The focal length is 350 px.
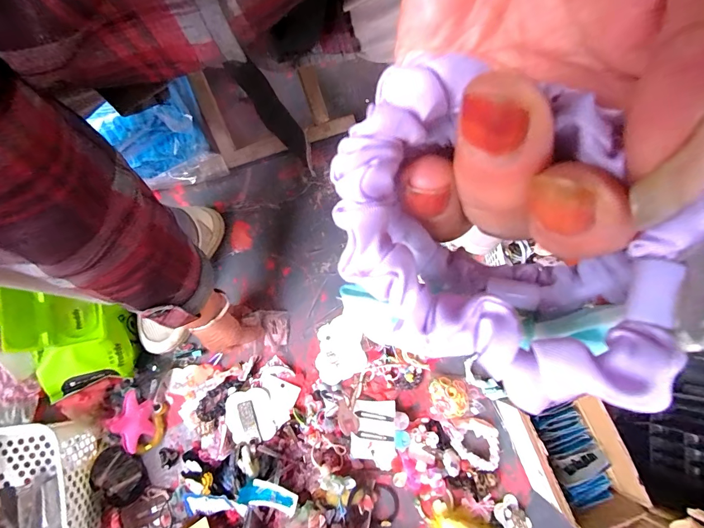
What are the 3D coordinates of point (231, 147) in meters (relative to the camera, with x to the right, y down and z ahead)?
(-0.211, -0.203, 0.621)

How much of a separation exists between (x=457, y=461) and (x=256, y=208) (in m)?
0.52

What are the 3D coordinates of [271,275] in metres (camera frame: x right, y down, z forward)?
(-0.138, 0.020, 0.606)

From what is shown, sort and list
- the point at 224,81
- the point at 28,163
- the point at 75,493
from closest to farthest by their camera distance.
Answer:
the point at 28,163
the point at 75,493
the point at 224,81

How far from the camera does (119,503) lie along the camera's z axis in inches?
19.74

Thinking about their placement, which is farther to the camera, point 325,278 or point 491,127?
point 325,278

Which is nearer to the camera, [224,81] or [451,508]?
[451,508]

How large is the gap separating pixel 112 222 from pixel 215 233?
328mm

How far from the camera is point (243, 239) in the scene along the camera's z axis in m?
0.62

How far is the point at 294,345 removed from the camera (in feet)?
1.88

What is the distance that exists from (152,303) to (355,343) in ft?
0.98

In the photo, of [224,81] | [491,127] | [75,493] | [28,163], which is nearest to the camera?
[491,127]

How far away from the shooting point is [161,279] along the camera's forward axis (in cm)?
34.6

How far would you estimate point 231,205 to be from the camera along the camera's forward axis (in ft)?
2.08

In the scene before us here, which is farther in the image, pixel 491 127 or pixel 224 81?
pixel 224 81

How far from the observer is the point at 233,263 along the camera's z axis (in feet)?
2.00

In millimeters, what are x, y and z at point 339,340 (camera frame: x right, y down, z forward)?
(-20, 121, 558)

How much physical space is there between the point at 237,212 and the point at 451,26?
58.4 cm

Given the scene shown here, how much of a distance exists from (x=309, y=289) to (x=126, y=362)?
291 millimetres

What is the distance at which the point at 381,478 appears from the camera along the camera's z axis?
20.67 inches

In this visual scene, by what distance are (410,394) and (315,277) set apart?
24.0 centimetres

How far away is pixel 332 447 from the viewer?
532 millimetres

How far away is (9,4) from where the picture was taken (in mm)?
129
